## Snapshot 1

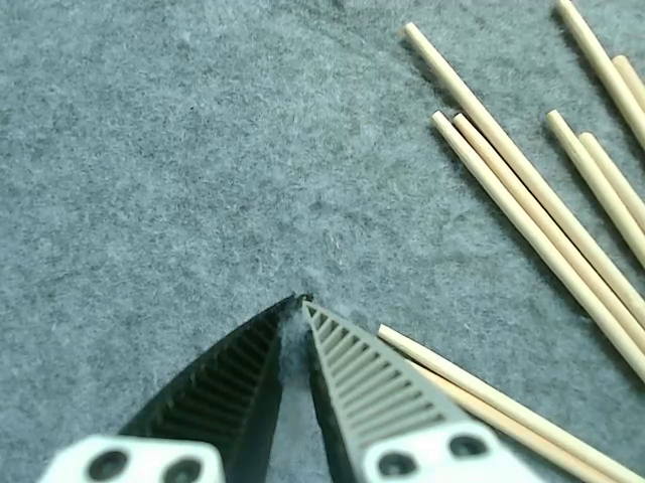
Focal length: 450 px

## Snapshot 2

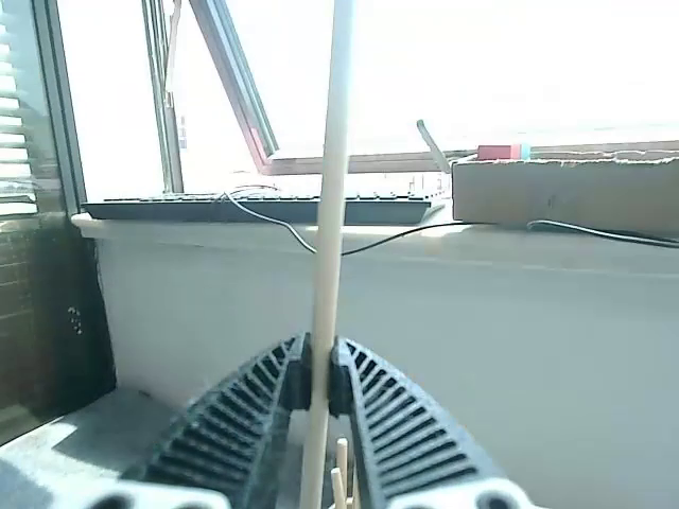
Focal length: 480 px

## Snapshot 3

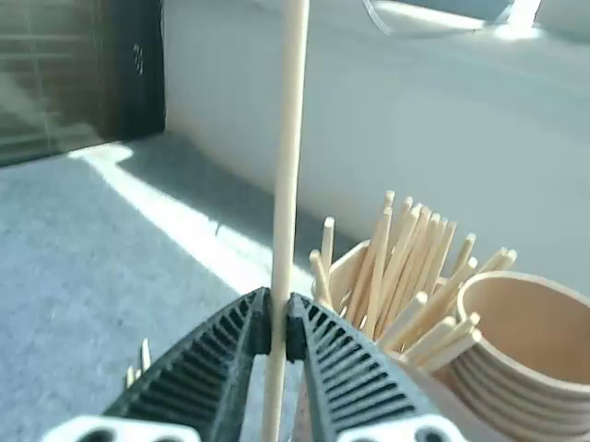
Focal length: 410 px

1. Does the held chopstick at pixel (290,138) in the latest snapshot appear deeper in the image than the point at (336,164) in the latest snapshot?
no
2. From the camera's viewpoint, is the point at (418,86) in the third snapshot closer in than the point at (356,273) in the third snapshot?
no
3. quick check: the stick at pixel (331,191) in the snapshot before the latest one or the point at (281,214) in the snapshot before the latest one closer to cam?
the stick at pixel (331,191) in the snapshot before the latest one
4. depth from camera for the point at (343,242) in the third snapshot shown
about 0.556 m
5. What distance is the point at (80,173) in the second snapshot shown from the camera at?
about 0.640 m
